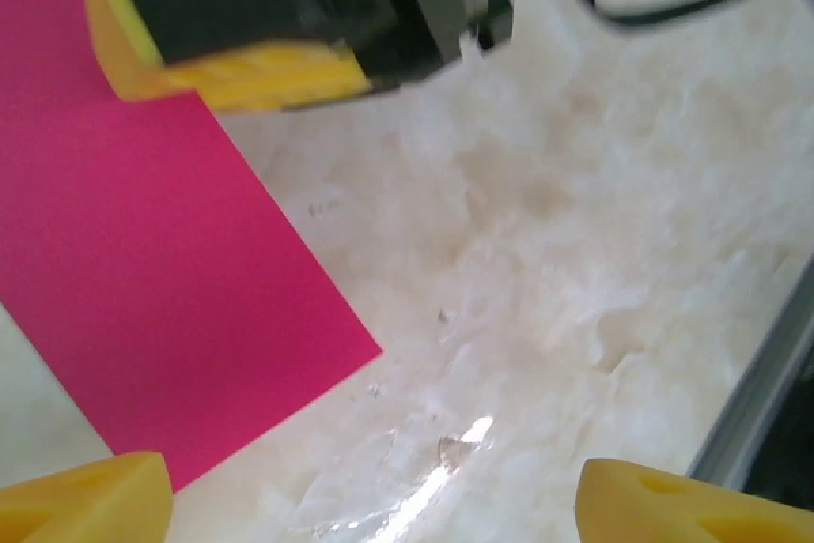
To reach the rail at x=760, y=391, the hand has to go right.
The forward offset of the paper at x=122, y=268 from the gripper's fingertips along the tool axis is ten centimetres.
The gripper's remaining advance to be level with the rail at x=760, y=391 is eighteen centimetres.
